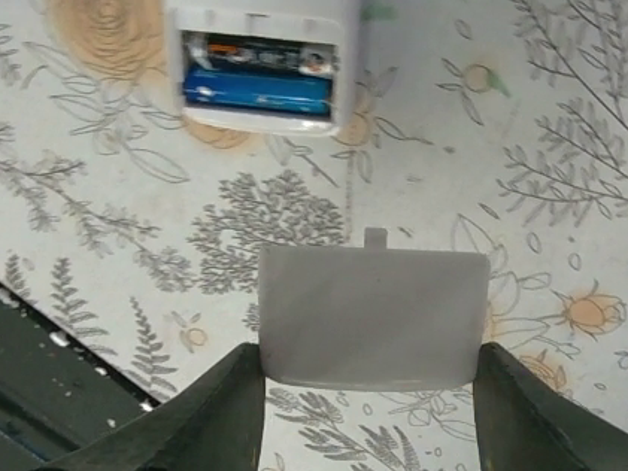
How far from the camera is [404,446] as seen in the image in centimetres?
25.5

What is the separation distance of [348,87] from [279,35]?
0.079 ft

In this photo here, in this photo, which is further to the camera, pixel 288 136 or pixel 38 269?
pixel 38 269

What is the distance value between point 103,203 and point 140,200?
0.01 meters

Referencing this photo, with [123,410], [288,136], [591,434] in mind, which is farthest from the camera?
[123,410]

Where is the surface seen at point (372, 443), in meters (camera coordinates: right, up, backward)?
(0.024, -0.085, -0.257)

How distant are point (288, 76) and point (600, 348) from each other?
0.14 metres

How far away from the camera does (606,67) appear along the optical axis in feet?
0.60

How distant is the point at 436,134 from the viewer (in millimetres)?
201

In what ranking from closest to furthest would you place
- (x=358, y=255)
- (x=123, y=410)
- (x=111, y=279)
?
(x=358, y=255) → (x=111, y=279) → (x=123, y=410)

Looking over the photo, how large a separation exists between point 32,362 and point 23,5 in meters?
0.14

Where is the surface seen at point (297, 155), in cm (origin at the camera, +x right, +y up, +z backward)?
(-0.5, 2.6, -21.3)

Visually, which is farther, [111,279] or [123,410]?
[123,410]

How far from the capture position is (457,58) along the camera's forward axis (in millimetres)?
190

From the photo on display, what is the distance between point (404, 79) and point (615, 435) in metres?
0.13

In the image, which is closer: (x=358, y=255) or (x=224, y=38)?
(x=358, y=255)

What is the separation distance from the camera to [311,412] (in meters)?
0.26

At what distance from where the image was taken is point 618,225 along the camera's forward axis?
0.659ft

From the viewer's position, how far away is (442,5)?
18.6cm

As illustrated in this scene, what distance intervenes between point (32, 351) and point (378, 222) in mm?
153

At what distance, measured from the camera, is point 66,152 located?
229 millimetres

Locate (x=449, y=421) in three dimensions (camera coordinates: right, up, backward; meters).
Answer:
(0.053, -0.073, -0.246)

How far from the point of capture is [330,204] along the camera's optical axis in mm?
218
